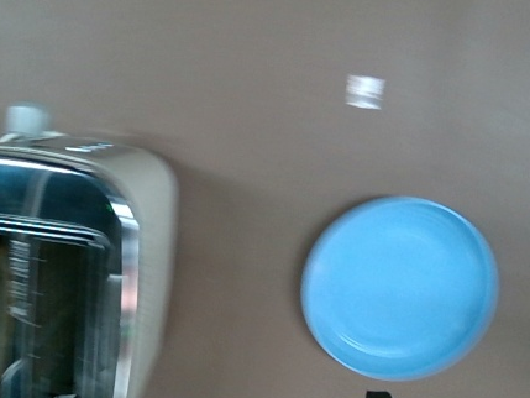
Is the plate seen at (399, 292) too broad to fit between fingers with a 4 inches opening?
a. No b. Yes
b
As seen in the frame, should the plate seen at (399, 292) be carried up or down to reach the toaster?
a. down b. up
b
Relative to the plate seen at (399, 292), is the toaster farther from or closer to the camera?
a. closer b. farther
a
To put the toaster where the plate seen at (399, 292) is, should it go right or left in the photo?
a. left b. right
b
